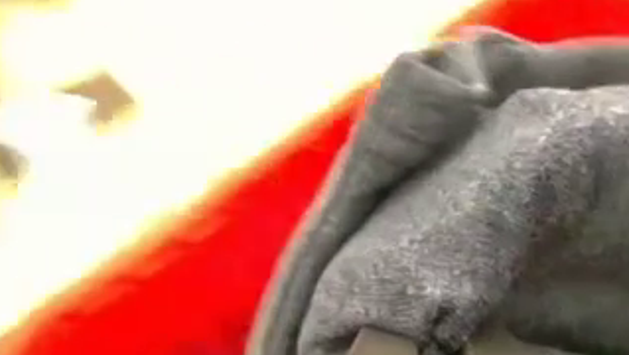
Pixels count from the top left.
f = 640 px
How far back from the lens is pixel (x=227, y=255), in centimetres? 36.8 centimetres.
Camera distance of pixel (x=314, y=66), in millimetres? 750 millimetres.
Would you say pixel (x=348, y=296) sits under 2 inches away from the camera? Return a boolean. False
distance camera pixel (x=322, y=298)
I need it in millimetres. 103 millimetres.
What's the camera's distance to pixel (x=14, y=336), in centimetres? 31.9 centimetres.
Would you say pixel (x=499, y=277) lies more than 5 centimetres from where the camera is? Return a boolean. True
